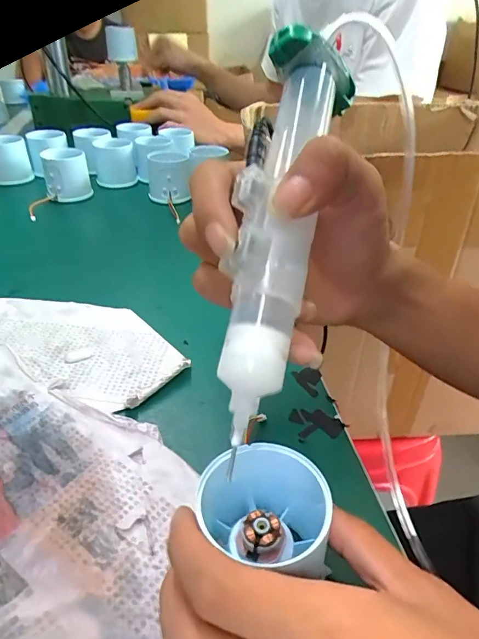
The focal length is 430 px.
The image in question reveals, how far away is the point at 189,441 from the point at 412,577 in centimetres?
13.0

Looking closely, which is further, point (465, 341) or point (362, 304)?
point (465, 341)

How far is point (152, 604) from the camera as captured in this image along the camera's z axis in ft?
0.58

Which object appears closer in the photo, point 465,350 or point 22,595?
point 22,595

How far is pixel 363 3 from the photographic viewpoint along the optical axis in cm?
71.8

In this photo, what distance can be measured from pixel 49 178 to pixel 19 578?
0.47m

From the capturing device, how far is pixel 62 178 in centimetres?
52.0

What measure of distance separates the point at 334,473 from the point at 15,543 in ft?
0.57

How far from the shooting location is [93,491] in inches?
8.34

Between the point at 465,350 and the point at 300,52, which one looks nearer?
the point at 300,52

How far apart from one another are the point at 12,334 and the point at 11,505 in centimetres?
14.7

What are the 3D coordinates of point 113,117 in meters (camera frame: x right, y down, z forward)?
(-0.233, -0.374, 0.790)

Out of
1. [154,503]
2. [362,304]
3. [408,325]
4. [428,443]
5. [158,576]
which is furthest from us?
[428,443]

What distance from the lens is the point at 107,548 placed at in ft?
0.63

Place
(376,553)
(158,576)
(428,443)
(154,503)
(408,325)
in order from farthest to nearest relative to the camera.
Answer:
(428,443) > (408,325) > (154,503) > (158,576) > (376,553)

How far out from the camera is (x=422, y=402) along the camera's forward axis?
55.4 cm

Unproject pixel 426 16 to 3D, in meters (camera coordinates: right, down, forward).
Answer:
(0.299, -0.483, 0.682)

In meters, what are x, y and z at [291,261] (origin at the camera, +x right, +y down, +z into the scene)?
(0.021, -0.023, 0.170)

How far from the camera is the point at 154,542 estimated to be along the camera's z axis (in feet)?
0.64

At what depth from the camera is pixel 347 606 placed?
124 mm

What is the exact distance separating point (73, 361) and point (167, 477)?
11.8 cm

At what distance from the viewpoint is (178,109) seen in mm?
730

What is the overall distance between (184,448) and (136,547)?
0.06 meters
